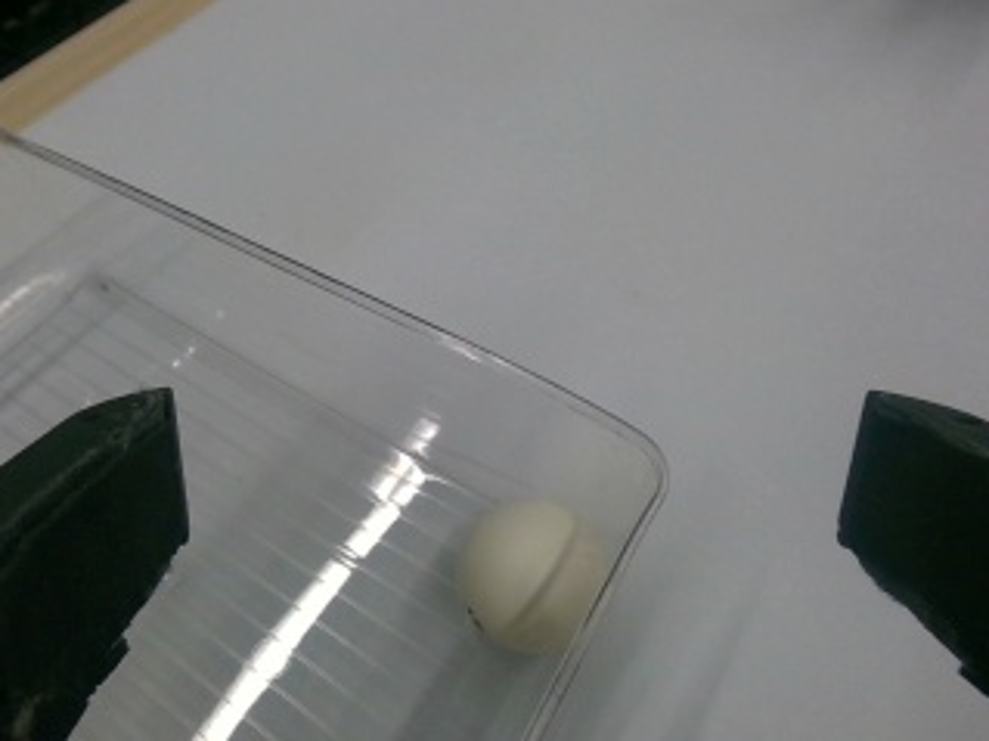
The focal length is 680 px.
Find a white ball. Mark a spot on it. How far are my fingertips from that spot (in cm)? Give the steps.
Where the fingertips would meet: pixel (510, 413), depth ≈ 11.4 cm
White ball: pixel (531, 572), depth ≈ 17.0 cm
Forward = object depth - fingertip depth = 17.0 - 11.4 = 5.6 cm
Right of the fingertips ≈ 1.0 cm
Down from the fingertips ≈ 4.4 cm
Total distance = √(forward² + right² + down²) = √(5.6² + 1.0² + 4.4²) = 7.2 cm
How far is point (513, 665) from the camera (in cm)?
19.7
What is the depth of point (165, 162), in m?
0.345
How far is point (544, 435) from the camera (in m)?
0.240
